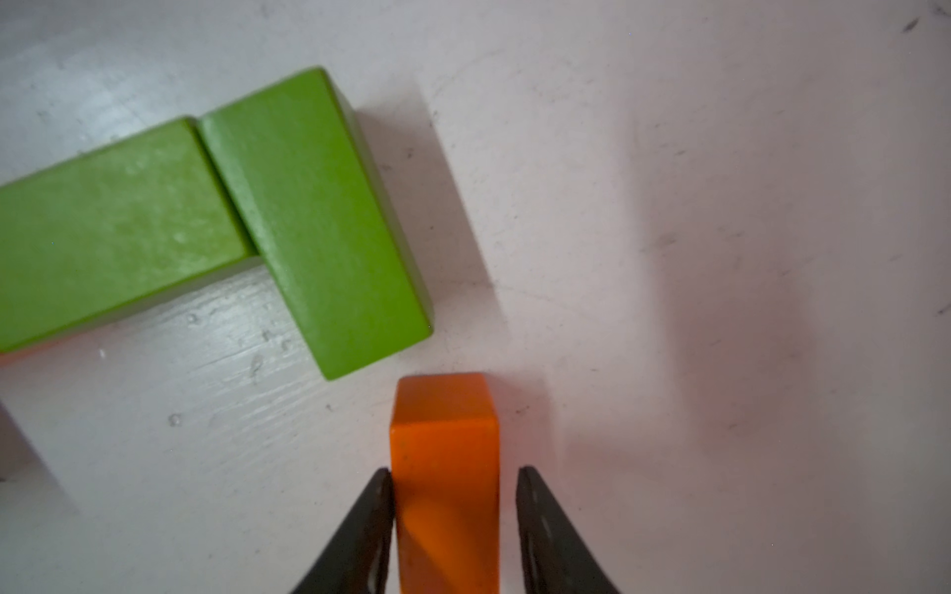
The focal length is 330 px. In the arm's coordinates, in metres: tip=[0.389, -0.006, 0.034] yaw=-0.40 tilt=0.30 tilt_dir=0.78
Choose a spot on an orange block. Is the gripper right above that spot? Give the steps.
Orange block: pixel (445, 463)
Where the gripper would land: (463, 486)
Gap right in the image ≈ -0.005 m
Gap up in the image ≈ 0.013 m
Image right, in the arm's axes = (cos(yaw), sin(yaw)) = (cos(-0.40), sin(-0.40)) = (0.921, -0.389)
Image up, in the arm's axes = (-sin(yaw), cos(yaw)) = (0.389, 0.921)
Move = gap right * image right + gap up * image up = -0.005 * (0.921, -0.389) + 0.013 * (0.389, 0.921) = (0.000, 0.014) m
New position = tip + move = (0.389, -0.006) + (0.000, 0.014) = (0.389, 0.008) m
Distance to move = sqrt(0.000^2 + 0.014^2) = 0.014 m
Lined up (within 0.02 m)? 0.014 < 0.02, so yes
